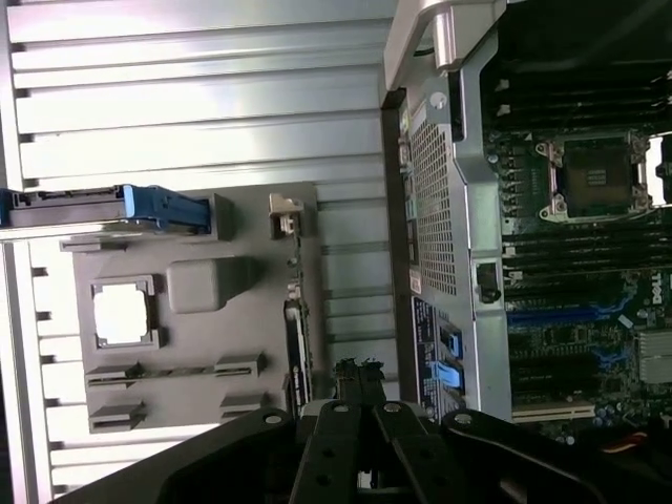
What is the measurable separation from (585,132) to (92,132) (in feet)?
1.414

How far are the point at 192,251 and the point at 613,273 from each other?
1.198ft

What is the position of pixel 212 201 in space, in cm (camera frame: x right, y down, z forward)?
(-9.6, -4.4, 32.4)

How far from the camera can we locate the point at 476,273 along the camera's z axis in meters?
0.203

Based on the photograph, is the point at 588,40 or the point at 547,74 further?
the point at 547,74

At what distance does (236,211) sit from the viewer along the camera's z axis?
0.363 m

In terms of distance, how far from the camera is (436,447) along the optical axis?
0.087 meters

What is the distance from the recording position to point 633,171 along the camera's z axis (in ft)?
1.141

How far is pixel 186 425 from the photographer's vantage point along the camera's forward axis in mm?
367

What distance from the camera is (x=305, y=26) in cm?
36.1

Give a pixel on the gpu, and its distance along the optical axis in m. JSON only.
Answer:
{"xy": [297, 327], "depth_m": 0.290}

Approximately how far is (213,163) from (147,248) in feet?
0.311

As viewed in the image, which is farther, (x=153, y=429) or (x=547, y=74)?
(x=153, y=429)

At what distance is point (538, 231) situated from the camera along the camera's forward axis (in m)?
0.351

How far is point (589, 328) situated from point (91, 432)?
433 mm

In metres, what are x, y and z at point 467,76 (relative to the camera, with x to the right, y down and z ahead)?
(0.070, -0.095, 0.215)

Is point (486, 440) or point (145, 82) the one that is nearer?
point (486, 440)

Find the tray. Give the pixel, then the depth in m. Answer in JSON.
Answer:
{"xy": [253, 305], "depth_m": 0.365}

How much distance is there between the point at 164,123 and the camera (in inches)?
14.41
